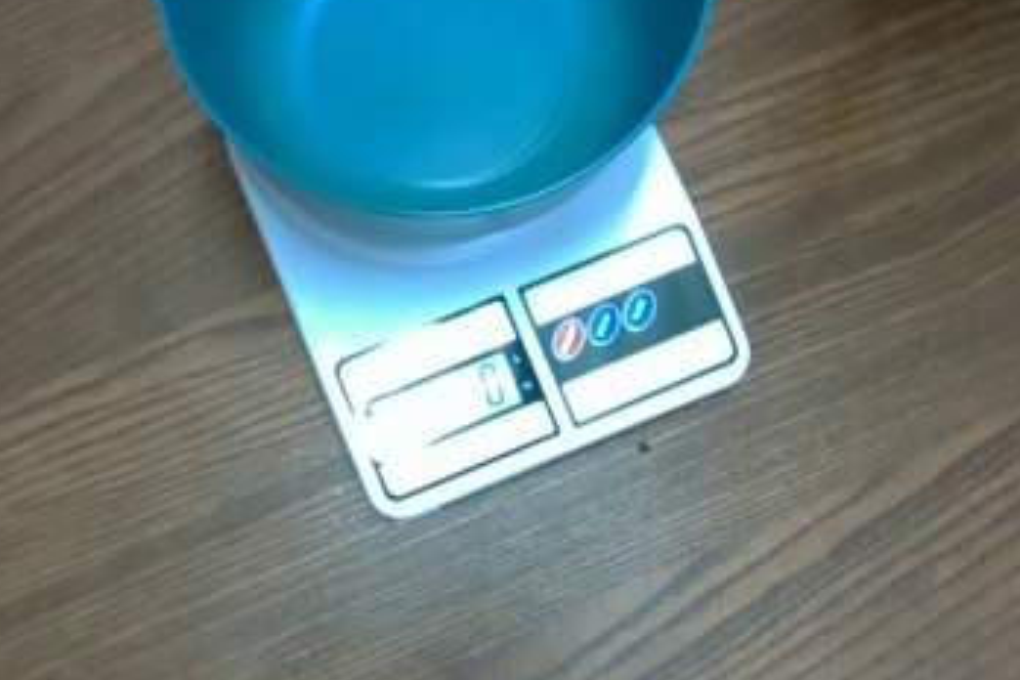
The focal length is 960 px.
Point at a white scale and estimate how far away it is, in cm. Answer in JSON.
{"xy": [511, 338], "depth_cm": 35.0}
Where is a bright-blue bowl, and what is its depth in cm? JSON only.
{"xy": [432, 83], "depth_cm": 34.2}
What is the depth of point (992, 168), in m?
0.379
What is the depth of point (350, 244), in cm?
34.7
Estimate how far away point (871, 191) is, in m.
0.378
